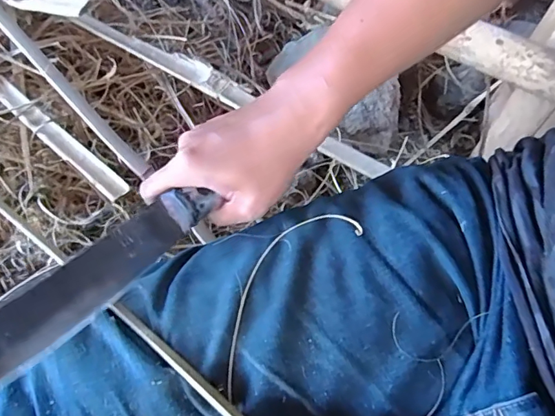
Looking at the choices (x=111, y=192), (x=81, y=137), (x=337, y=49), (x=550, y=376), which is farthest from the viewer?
(x=81, y=137)

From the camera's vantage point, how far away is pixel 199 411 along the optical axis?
28.6cm

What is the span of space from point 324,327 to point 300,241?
59 mm

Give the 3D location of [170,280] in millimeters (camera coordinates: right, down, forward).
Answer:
(-74, 50, 324)

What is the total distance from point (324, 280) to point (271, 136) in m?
0.10

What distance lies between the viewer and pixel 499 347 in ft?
0.93

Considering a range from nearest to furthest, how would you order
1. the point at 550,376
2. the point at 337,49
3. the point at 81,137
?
the point at 550,376 < the point at 337,49 < the point at 81,137

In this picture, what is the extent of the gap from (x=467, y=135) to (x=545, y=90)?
0.24m

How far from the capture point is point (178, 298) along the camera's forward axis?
308mm

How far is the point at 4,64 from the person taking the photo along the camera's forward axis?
1.699 feet

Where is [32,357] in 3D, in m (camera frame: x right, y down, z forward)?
(-0.143, 0.087, 0.268)

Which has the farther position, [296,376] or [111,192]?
[111,192]

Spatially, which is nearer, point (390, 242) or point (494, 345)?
point (494, 345)

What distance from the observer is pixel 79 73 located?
563 mm

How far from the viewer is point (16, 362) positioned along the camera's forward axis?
26.3cm

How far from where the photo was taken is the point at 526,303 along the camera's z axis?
0.29 m

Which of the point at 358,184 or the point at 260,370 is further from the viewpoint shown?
the point at 358,184

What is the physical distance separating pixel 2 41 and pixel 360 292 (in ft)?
1.61

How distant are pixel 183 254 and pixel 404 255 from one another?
0.522 feet

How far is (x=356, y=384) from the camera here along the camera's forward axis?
29.6cm

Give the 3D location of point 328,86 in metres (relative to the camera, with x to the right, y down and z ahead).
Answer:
(0.033, -0.080, 0.313)

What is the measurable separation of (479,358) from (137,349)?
0.678 ft

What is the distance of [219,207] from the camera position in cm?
34.2
